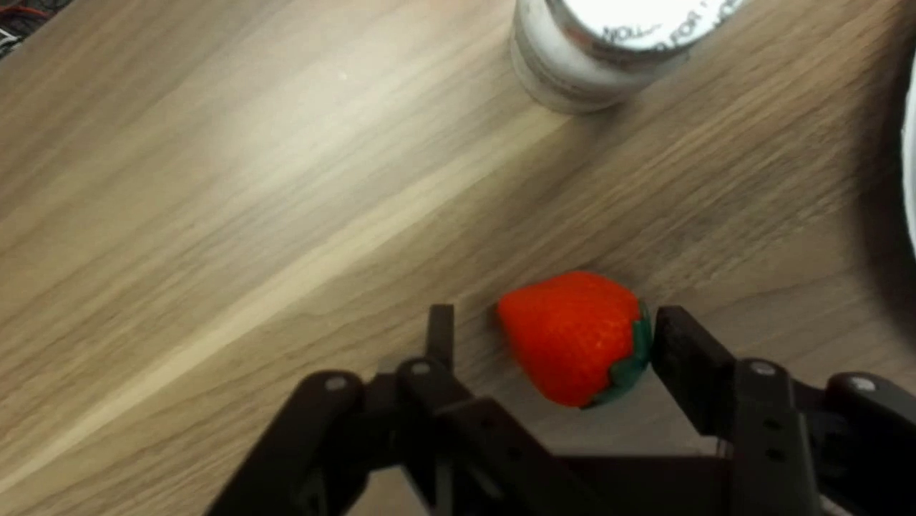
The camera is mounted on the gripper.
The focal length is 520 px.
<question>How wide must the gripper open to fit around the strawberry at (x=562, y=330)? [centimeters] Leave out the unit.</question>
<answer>4.3</answer>
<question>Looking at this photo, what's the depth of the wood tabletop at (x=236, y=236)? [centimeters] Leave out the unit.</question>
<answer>19.5</answer>
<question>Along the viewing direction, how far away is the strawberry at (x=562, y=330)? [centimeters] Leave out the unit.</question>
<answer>15.3</answer>
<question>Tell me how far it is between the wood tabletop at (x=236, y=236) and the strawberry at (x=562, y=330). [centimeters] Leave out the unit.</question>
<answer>12.4</answer>
